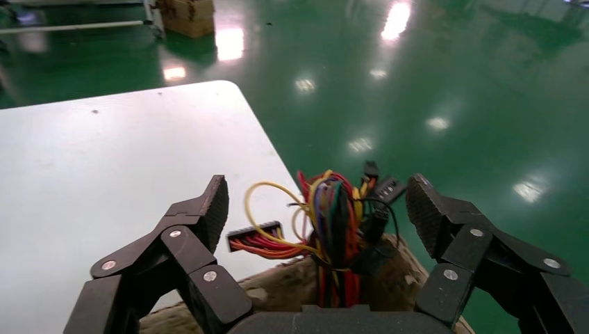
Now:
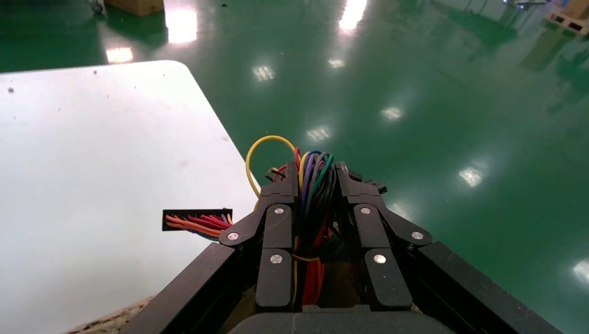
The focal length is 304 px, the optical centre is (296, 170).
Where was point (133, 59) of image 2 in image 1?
[187, 77]
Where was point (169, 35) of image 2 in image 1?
[218, 54]
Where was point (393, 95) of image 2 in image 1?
[438, 106]
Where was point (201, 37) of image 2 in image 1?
[247, 55]
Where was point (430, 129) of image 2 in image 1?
[480, 140]
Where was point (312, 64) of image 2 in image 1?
[354, 76]
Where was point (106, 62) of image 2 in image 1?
[164, 81]
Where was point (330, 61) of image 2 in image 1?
[372, 73]
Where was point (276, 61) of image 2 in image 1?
[318, 74]
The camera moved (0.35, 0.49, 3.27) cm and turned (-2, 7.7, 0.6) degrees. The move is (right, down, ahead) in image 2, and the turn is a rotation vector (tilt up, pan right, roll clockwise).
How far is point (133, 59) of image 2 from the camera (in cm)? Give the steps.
Match in image 1: (187, 77)
Lens distortion: small
With the camera's turn undone = (187, 77) rotated by (2, -7.7, -0.6) degrees = (135, 61)
Disparity in x = 135 - 133 = 2 px, too small to triangulate
Estimated depth ≈ 191.4 cm
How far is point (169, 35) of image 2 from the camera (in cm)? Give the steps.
Match in image 1: (218, 54)
Lens distortion: small
With the camera's turn undone = (218, 54) rotated by (2, -7.7, -0.6) degrees = (170, 37)
Disparity in y = 37 - 35 = 2 px, too small to triangulate
Estimated depth ≈ 218.4 cm
